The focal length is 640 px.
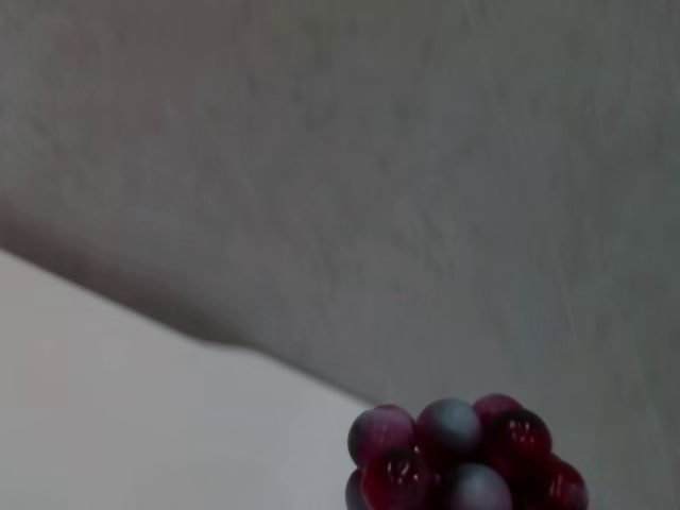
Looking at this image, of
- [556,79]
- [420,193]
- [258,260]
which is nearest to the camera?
[556,79]

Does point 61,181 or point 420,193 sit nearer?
point 420,193

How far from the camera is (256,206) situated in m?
0.506

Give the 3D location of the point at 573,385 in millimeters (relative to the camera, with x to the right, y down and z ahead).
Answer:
(171, 97, 490)

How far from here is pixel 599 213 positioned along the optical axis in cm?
43.8

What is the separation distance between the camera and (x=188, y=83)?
0.482 m

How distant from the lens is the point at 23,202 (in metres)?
0.548

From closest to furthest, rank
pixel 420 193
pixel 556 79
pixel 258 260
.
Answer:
pixel 556 79, pixel 420 193, pixel 258 260

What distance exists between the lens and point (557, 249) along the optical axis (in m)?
0.455

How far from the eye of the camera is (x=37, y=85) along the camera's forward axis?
50.8cm

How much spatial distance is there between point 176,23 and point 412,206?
0.215 meters

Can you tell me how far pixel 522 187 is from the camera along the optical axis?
1.461 feet

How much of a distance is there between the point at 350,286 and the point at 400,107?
0.480 ft

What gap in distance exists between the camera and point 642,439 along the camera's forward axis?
49.0 cm

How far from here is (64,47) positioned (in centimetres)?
49.3

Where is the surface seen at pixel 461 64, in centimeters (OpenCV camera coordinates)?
(7.5, -12.7, 42.6)

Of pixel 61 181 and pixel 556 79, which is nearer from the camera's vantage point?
pixel 556 79

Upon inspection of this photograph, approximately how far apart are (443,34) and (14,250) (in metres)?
0.408

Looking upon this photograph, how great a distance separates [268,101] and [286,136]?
2.8cm

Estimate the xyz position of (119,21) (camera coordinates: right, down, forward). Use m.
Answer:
(-0.167, -0.172, 0.476)

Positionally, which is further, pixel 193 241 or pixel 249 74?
pixel 193 241

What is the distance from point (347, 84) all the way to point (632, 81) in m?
0.183

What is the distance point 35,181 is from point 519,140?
15.33 inches
